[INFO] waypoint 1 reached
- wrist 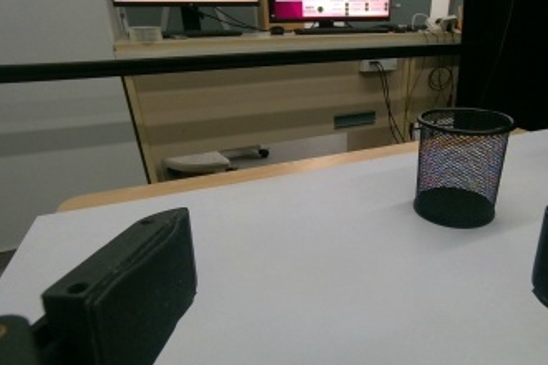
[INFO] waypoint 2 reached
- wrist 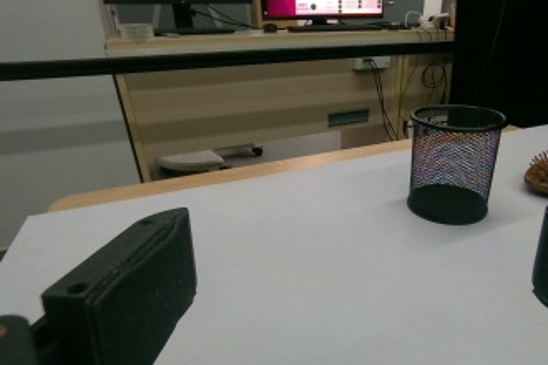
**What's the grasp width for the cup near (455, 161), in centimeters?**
7.6 cm

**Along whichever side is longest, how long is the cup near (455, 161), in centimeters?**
12.6 cm

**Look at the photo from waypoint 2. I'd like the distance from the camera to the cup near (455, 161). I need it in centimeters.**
32.7 cm

